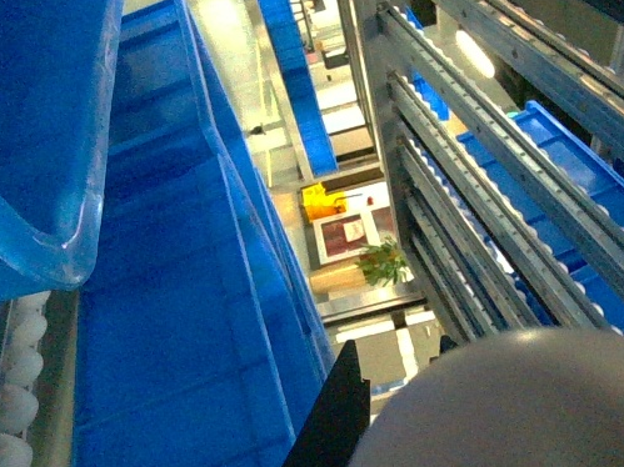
The distance between the lens and pixel [174, 89] is 0.688 meters.
The camera is separated from pixel [578, 436] by 0.068 meters.
Measured from the camera, the farther of pixel [603, 355] and pixel [44, 368] is pixel [44, 368].
